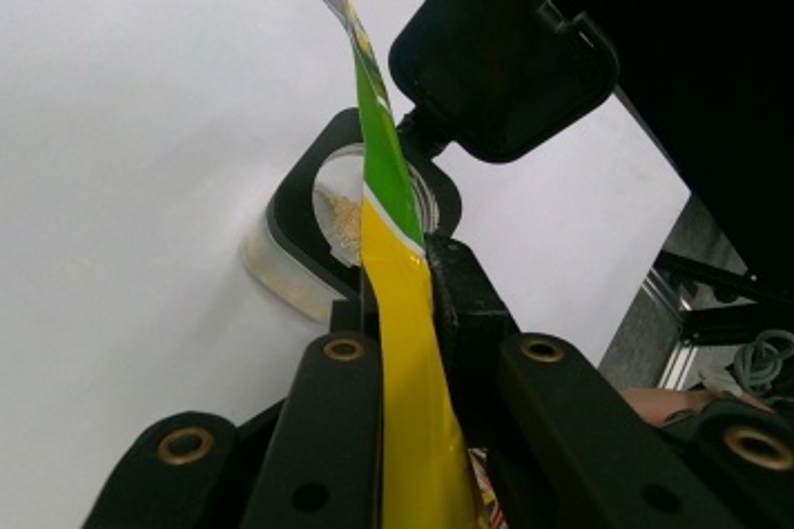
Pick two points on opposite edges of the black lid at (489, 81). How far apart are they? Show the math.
Actual size ≈ 8.5 cm
Edge pixels: (395, 81), (614, 81)
Apparent size = 614 - 395 = 219 px
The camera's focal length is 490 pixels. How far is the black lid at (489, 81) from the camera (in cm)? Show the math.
Distance = focal length · actual size / apparent size = 490 · 8.5 / 219 = 19.0 cm
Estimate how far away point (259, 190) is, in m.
0.273
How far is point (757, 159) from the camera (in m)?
1.180
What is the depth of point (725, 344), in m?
1.356
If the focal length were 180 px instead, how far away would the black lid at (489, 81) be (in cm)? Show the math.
Distance = focal length · actual size / apparent size = 180 · 8.5 / 219 = 7.0 cm
